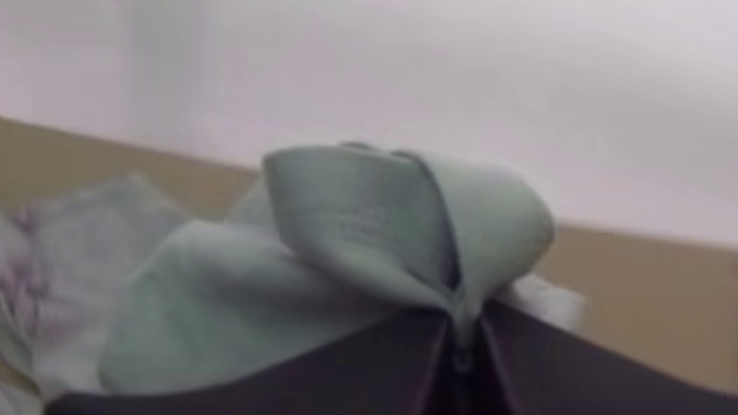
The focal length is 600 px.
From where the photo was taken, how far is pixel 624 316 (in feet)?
1.796

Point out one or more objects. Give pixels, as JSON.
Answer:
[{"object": "bunched shirt", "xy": [365, 242]}]

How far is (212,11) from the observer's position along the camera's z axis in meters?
0.571

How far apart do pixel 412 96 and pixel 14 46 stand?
18.31 inches

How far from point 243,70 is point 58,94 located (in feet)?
0.762

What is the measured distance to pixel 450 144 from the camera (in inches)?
27.60

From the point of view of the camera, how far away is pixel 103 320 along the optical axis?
0.402 meters

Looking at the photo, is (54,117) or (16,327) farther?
(54,117)

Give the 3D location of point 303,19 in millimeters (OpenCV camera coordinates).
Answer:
(-70, -187, 583)

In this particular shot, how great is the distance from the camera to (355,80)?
636mm

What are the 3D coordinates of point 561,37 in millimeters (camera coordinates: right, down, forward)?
(205, -183, 602)

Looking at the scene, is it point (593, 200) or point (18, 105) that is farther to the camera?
point (593, 200)

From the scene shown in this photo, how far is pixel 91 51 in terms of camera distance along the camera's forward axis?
593 millimetres

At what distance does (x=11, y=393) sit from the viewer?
1.123ft

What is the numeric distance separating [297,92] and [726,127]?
1.826 ft

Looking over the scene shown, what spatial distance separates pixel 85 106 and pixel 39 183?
19.8cm

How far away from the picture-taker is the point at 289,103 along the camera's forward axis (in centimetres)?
65.4

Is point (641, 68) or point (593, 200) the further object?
point (593, 200)
